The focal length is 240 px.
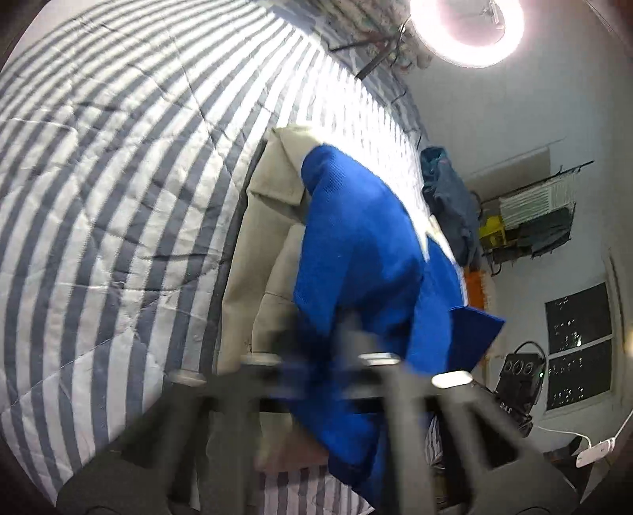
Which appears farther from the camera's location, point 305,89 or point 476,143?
point 476,143

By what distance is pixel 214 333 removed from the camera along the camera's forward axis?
0.474ft

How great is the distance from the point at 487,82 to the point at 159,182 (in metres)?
2.18

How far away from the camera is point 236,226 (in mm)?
176

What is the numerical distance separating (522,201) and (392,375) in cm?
261.4

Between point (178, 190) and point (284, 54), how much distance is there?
0.32m

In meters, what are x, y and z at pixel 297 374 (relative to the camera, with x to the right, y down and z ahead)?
(-0.006, 0.042, 0.076)

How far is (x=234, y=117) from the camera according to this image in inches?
7.97

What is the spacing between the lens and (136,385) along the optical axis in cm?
9.8

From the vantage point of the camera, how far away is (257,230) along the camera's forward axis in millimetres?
172

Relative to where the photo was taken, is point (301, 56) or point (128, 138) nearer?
point (128, 138)

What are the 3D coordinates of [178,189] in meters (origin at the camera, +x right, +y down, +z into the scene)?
(-0.097, -0.043, 0.151)

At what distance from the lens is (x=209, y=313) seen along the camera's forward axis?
0.481 feet

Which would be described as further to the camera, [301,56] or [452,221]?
[452,221]

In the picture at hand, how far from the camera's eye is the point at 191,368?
126mm

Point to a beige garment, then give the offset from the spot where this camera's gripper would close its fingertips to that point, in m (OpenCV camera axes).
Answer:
(261, 245), offset (-0.038, -0.038, 0.040)

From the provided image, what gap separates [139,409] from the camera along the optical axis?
0.09 meters

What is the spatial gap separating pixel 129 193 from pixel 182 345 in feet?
0.34
